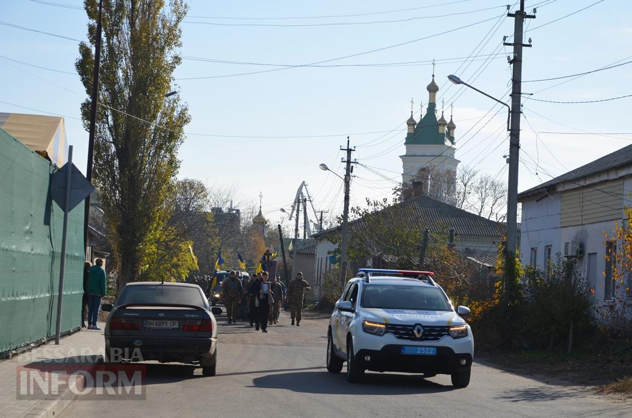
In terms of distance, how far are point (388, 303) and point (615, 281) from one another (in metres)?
10.8

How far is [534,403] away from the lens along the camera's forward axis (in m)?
11.7

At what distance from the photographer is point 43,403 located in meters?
9.13

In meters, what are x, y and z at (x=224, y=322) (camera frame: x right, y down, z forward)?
(-3.44, 4.24, 32.56)

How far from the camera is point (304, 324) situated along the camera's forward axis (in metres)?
33.1

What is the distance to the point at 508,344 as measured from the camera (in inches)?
855

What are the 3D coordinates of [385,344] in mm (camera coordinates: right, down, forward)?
(1018, 1991, 12734)

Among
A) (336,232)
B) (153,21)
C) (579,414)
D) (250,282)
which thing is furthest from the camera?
(336,232)

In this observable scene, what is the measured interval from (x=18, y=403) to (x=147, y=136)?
29.1m

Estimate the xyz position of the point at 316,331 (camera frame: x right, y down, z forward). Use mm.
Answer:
(10, 3976, 28172)

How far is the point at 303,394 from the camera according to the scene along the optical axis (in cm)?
1158

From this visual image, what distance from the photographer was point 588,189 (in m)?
25.3

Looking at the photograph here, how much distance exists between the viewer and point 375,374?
15.1 metres

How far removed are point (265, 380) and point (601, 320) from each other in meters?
13.1

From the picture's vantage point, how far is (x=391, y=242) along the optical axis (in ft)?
143

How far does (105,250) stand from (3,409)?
56675 millimetres

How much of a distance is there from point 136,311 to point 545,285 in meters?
11.6

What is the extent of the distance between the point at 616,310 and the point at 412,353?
32.5 ft

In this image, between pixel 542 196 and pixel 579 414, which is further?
pixel 542 196

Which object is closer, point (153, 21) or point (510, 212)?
point (510, 212)

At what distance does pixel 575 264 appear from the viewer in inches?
1021

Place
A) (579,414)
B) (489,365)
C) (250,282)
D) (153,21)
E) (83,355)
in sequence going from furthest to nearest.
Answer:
(153,21) → (250,282) → (489,365) → (83,355) → (579,414)

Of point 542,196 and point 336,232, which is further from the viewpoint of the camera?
point 336,232
